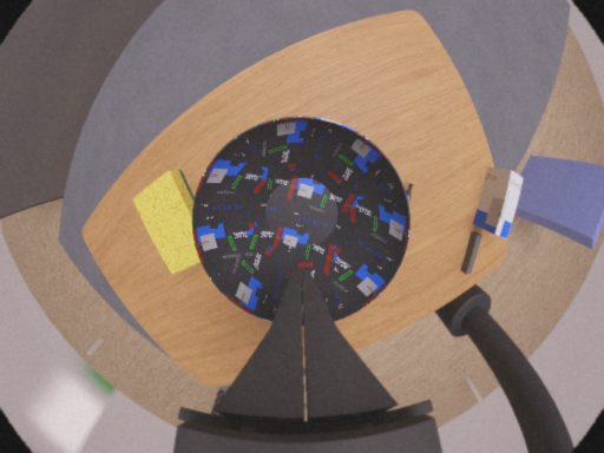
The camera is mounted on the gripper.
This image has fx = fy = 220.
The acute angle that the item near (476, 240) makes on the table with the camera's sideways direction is 87 deg.
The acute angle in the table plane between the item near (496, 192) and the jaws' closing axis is 77 deg.
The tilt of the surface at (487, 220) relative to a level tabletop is 90 deg.
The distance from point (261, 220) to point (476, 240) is 0.272m.
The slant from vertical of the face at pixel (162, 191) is 90 deg.
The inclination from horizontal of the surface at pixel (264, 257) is 51 deg.
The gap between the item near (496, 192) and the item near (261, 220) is 0.144m.
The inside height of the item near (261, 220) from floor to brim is 0.073m.
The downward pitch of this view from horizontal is 73 deg.
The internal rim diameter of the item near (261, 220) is 0.172m.
